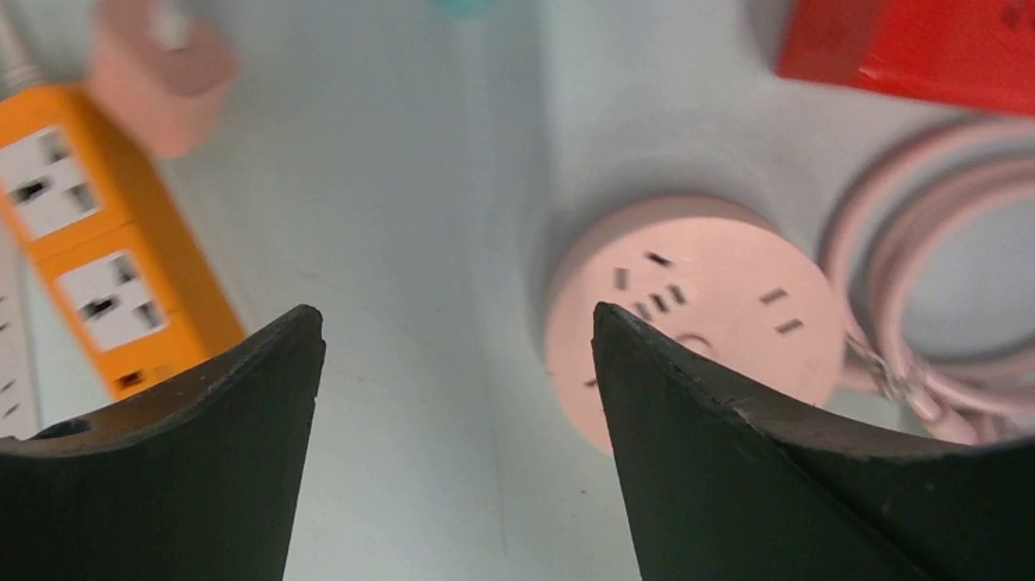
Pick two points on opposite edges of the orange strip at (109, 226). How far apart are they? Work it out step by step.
Actual span ≈ 5.6 cm
Endpoints: (37, 271), (167, 192)
Span in the image = √((167 - 37)² + (271 - 192)²) = 152 px
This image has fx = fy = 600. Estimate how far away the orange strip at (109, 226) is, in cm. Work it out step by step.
Distance from the camera = focal length × actual span / span in the image = 600 × 5.6 / 152 = 22.1 cm
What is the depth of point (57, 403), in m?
0.29
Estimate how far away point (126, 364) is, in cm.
23.7
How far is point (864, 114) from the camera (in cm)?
20.3
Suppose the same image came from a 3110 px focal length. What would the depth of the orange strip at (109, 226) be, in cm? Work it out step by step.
Distance from the camera = focal length × actual span / span in the image = 3110 × 5.6 / 152 = 114.6 cm
